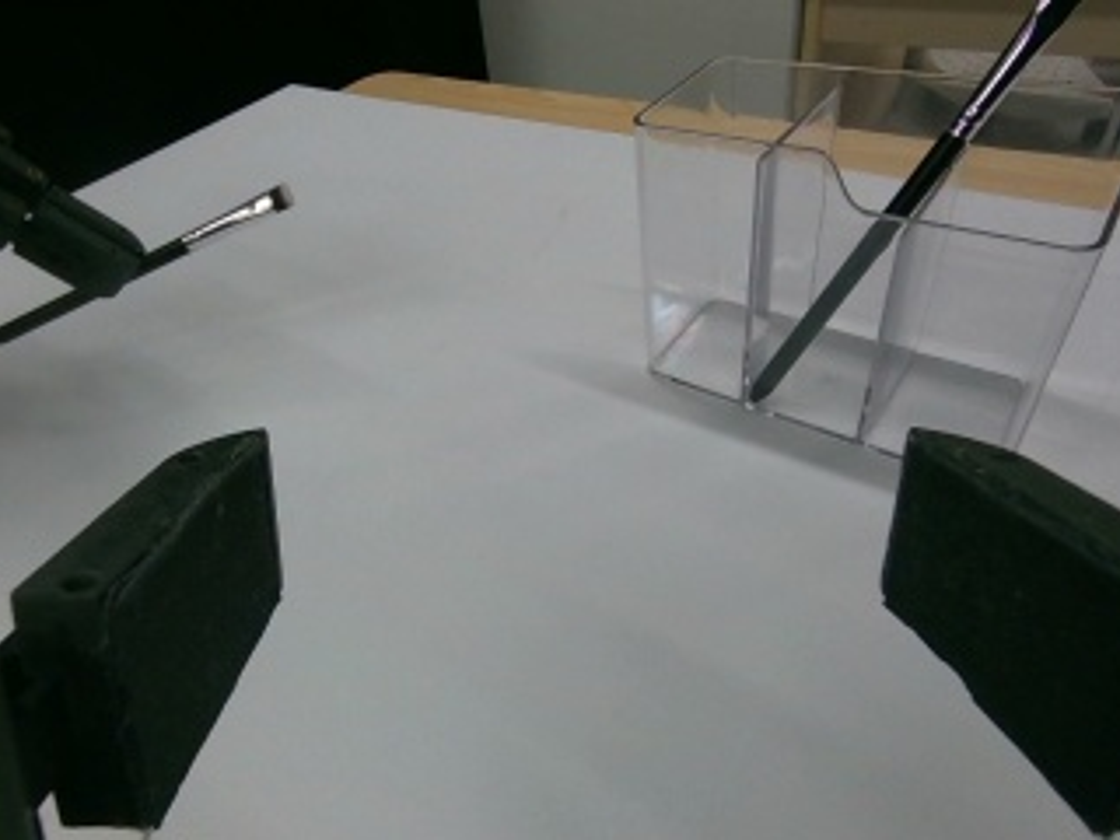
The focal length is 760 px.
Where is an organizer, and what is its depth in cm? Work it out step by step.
Pixel: (785, 145)
Edge pixels: (642, 241), (1089, 277)
Span in the image = √((1089 - 642)² + (277 - 241)²) = 448 px
Real span ≈ 12.4 cm
Distance from the camera = focal length × real span / span in the image = 760 × 12.4 / 448 = 21.0 cm
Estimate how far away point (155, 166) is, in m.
0.556
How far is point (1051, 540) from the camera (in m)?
0.073
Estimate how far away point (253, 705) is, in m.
0.219
